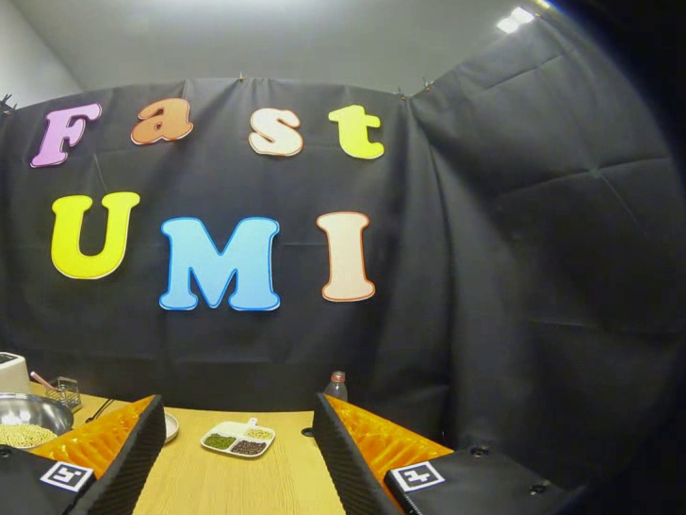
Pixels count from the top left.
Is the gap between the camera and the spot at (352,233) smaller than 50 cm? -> no
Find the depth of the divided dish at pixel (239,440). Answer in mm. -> About 553 mm.
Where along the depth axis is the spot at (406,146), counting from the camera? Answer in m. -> The camera is 1.095 m from the spot at (406,146).
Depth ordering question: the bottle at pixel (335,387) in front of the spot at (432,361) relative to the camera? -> yes
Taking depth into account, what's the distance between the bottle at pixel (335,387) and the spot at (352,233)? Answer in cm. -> That's roughly 53.5 cm.
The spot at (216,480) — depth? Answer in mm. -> 396 mm or so.
